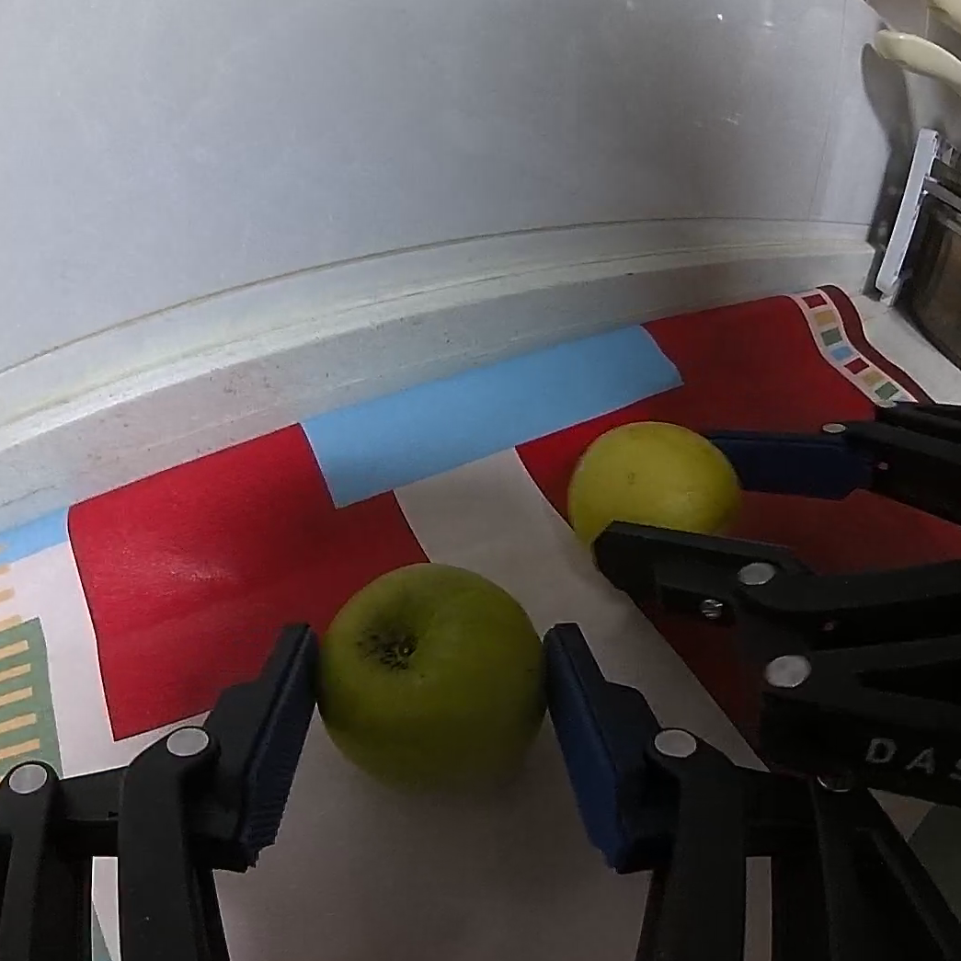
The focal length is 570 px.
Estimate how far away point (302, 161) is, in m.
0.153
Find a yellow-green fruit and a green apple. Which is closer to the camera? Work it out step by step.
Yellow-green fruit: at (664, 475), depth ~ 13.5 cm
Green apple: at (429, 662), depth ~ 10.0 cm
Depths: 10.0 < 13.5
Closer: green apple
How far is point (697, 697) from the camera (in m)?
0.137
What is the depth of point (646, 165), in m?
0.212
